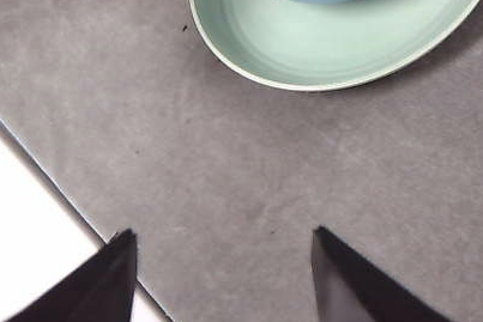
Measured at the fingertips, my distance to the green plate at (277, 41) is 10.0 in.
